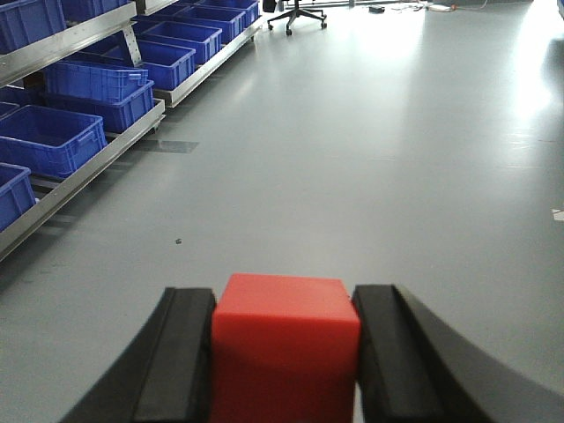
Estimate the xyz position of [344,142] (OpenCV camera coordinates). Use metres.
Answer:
(0.350, -0.291, 2.299)

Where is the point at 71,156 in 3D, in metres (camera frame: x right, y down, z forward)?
(-0.894, -0.177, 1.904)

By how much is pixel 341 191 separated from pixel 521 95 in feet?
4.37

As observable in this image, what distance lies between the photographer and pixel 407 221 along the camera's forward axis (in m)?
1.70

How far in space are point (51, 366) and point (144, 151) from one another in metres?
1.41

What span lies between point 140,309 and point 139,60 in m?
1.60

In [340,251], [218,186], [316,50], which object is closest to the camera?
[340,251]

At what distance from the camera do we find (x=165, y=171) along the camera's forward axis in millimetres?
2300

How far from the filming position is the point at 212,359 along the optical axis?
0.336ft

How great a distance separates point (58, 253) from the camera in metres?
1.86

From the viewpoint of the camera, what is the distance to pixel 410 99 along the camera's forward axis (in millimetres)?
2628

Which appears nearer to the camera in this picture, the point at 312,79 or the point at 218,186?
the point at 218,186

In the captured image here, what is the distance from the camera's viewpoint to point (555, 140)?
2032mm

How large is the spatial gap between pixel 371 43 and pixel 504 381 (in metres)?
3.84

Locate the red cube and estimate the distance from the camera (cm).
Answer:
[283,348], 10.1 cm

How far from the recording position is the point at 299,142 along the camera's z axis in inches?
93.20

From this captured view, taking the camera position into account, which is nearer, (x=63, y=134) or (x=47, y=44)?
(x=47, y=44)

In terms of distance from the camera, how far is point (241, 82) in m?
3.28
